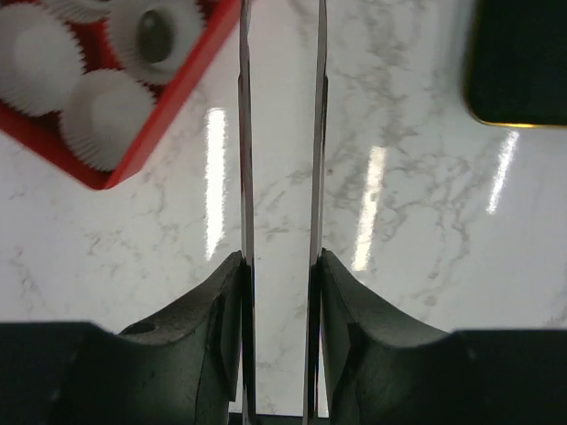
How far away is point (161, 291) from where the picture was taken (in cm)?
36.6

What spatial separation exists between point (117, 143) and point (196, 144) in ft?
0.216

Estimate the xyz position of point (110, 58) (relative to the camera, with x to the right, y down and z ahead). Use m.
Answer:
(-0.136, -0.122, 0.282)

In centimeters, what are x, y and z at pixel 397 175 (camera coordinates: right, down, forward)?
(10.5, -3.4, 32.9)

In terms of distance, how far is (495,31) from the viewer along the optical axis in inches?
11.37

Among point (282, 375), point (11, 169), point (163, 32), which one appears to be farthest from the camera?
point (282, 375)

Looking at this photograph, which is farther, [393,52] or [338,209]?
[338,209]

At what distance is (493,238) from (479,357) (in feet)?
1.216

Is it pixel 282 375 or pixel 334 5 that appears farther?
pixel 282 375

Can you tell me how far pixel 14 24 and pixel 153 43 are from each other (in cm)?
9.7

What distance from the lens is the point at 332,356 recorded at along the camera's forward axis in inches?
3.77

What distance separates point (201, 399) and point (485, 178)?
34.1cm

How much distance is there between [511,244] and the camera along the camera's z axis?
1.158 feet

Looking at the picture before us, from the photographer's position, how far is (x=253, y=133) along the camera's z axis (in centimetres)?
31.6

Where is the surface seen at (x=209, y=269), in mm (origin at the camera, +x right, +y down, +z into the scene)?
(-74, 57, 358)

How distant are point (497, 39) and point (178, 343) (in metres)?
0.344

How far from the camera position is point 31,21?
0.259 metres

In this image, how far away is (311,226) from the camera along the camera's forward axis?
33.9 cm

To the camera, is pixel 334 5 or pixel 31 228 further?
pixel 31 228

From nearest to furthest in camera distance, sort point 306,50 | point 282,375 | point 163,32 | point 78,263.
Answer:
1. point 163,32
2. point 306,50
3. point 78,263
4. point 282,375

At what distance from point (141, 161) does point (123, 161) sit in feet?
0.141

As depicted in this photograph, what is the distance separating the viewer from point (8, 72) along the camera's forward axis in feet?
0.901

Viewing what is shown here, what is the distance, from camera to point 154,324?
0.076 m
